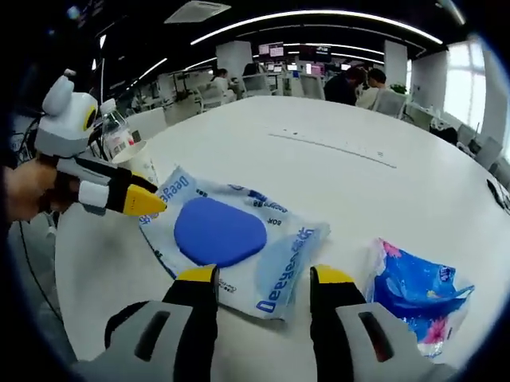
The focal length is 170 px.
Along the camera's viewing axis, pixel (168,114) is 13.3 feet out.
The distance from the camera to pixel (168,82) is 12.7 feet.
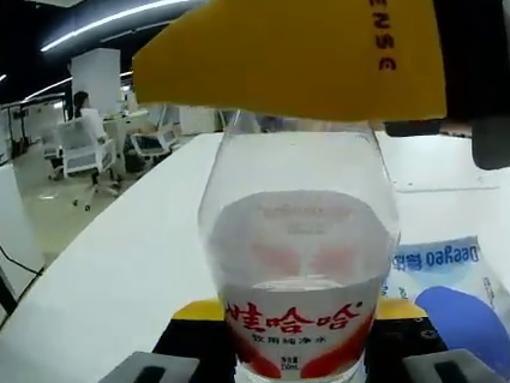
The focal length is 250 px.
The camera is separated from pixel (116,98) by 15.1 feet.
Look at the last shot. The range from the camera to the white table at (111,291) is 0.7 feet.
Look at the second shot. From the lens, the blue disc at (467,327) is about 0.4 feet away.
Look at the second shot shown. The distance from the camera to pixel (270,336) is 0.2 feet.
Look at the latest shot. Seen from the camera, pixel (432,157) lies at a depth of 1.8 feet.
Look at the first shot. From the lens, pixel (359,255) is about 0.5 feet away.
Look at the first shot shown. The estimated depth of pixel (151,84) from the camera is 11.6 feet.
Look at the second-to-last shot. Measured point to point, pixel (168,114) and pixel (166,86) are 3.6 feet apart.
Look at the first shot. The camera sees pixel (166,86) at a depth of 12.8 feet.
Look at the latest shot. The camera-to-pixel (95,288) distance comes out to 0.7 feet.
